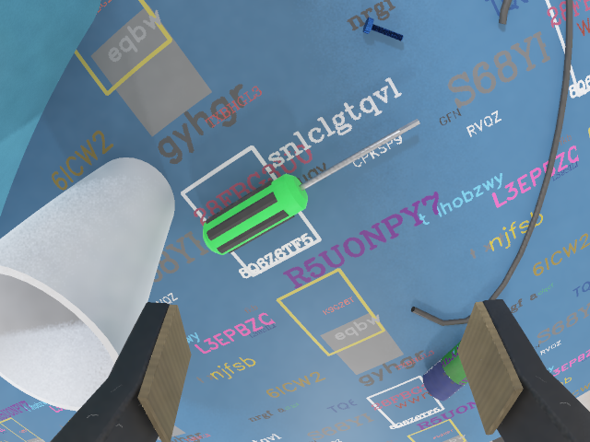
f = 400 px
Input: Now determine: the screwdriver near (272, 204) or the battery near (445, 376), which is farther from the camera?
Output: the battery
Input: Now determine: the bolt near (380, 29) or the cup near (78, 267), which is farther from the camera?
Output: the bolt
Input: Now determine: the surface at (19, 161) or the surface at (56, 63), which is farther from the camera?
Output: the surface at (19, 161)
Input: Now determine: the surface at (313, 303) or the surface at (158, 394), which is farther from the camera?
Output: the surface at (313, 303)
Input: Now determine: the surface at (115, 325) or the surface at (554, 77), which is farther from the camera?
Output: the surface at (554, 77)
